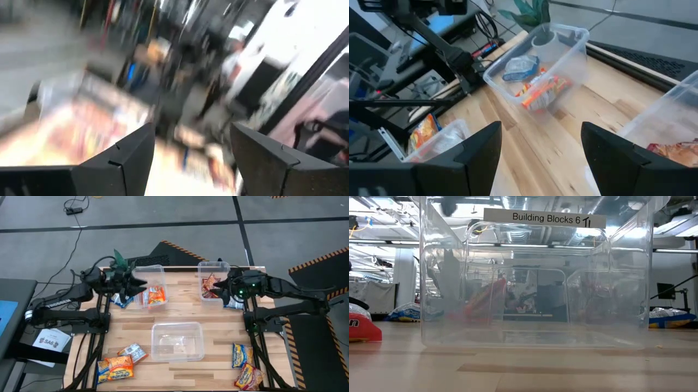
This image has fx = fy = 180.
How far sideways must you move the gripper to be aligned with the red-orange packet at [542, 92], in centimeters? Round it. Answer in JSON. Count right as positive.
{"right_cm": 3}

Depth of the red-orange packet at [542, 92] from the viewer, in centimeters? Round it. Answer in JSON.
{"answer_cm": 41}

